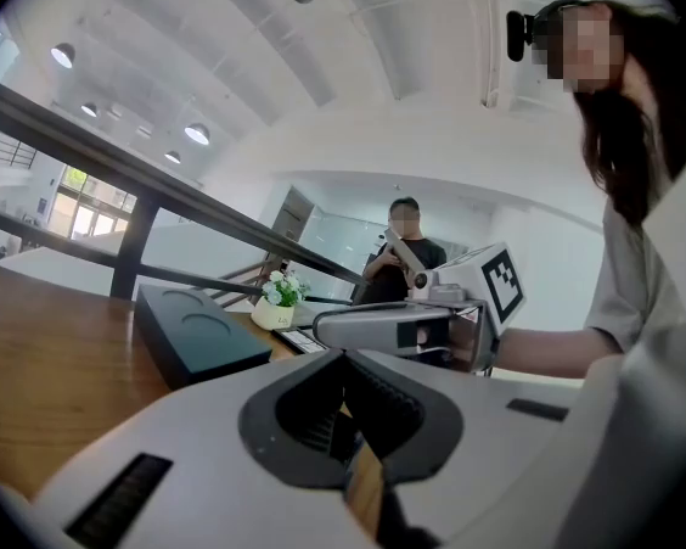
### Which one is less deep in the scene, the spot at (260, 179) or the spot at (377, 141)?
The spot at (377, 141)

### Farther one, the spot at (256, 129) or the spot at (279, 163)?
The spot at (256, 129)

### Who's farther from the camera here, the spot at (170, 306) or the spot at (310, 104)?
The spot at (310, 104)

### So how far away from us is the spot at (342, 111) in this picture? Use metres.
2.3 m

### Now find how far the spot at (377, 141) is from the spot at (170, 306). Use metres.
2.4 m

